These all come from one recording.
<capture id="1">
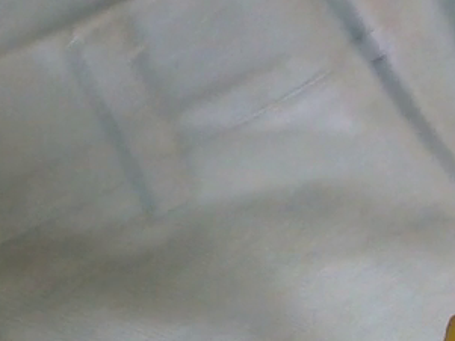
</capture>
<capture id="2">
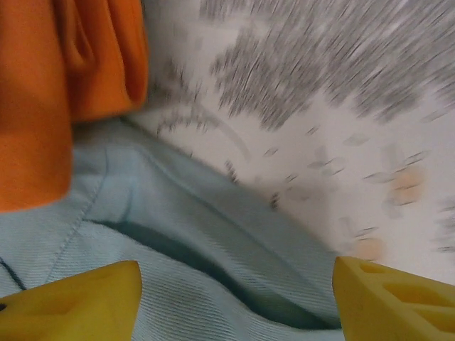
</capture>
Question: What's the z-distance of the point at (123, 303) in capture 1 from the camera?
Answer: 15.2 centimetres

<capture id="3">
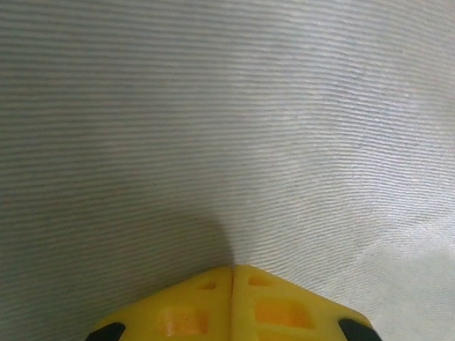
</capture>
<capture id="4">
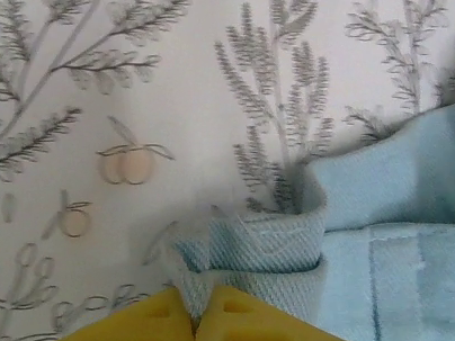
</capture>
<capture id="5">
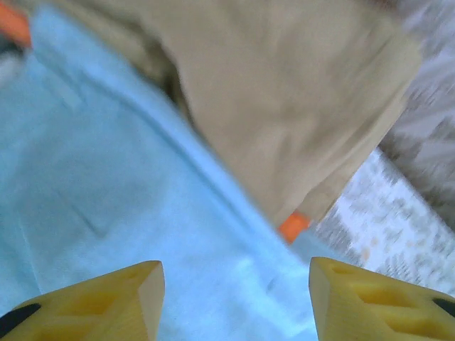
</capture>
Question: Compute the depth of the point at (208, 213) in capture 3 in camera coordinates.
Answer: 9.3 centimetres

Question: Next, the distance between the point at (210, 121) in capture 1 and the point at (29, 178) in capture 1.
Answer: 5.3 centimetres

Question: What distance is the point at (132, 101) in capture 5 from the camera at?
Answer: 19.0 centimetres

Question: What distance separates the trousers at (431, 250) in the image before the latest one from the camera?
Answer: 13.5 centimetres

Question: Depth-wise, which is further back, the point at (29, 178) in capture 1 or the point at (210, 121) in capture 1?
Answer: the point at (210, 121) in capture 1

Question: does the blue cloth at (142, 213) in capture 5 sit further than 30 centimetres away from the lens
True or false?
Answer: false

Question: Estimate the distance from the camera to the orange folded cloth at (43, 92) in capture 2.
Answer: 8.5 centimetres

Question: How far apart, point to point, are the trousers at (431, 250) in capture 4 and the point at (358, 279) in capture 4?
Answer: 2.4 centimetres

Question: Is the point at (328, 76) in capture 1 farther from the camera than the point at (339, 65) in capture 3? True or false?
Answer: true

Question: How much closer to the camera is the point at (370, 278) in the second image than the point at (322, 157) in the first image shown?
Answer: 11.2 centimetres

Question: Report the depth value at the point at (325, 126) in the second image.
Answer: 12.7 centimetres

